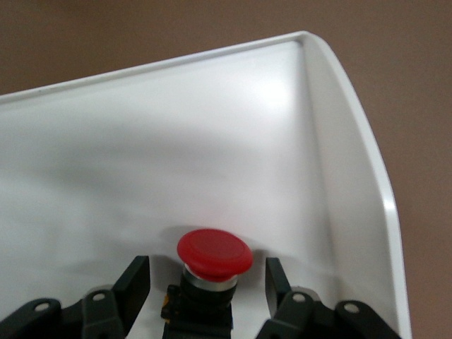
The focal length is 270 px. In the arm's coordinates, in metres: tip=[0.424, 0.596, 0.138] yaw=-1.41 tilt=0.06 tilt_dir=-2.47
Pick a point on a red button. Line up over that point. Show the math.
Red button: pixel (215, 254)
Spot straight below the gripper: (209, 270)
Error right in the image ≈ 0.004 m
Error up in the image ≈ 0.023 m
Image right, in the arm's axes = (cos(yaw), sin(yaw)) = (cos(-1.41), sin(-1.41)) = (0.160, -0.987)
Image up, in the arm's axes = (-sin(yaw), cos(yaw)) = (0.987, 0.160)
Move = error right * image right + error up * image up = 0.004 * (0.160, -0.987) + 0.023 * (0.987, 0.160) = (0.023, 0.000) m
Target = tip + move = (0.424, 0.596) + (0.023, 0.000) = (0.447, 0.596) m
Distance to move = sqrt(0.023^2 + 0.000^2) = 0.023 m
Lined up to begin with (within 0.02 m)? 0.023 >= 0.02, so no
